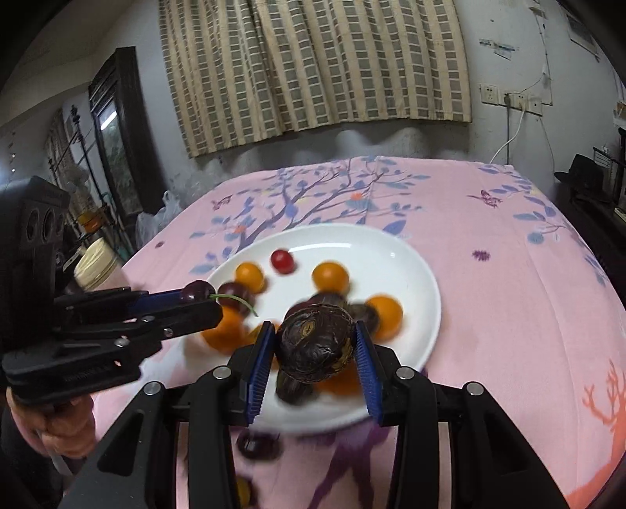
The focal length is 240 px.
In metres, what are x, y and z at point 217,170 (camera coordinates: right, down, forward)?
(-0.568, -0.563, 1.254)

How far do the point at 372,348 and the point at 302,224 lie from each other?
0.33 metres

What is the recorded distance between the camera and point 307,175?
1.945ft

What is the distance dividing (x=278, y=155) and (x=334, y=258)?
992 millimetres

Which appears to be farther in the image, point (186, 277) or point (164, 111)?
point (164, 111)

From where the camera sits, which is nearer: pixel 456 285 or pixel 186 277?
pixel 456 285

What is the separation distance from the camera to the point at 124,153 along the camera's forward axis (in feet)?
3.55

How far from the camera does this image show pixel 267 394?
0.590 feet

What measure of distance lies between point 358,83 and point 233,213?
720 millimetres

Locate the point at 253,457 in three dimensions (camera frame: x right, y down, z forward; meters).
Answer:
(-0.044, 0.136, 0.128)

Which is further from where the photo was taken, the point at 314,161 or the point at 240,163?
the point at 240,163

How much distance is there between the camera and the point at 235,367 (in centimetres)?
8.3

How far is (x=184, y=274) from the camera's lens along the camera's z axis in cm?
35.9

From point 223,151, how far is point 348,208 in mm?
1089

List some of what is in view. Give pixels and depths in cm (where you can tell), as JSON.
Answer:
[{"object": "wrinkled dark passion fruit", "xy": [315, 343], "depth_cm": 10.3}, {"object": "dark cherry", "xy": [258, 444], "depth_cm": 13.2}, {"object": "lidded jar", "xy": [96, 266]}]

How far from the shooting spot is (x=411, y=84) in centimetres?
62.5

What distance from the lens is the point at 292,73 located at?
0.71 m

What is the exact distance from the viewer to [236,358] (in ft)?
0.29
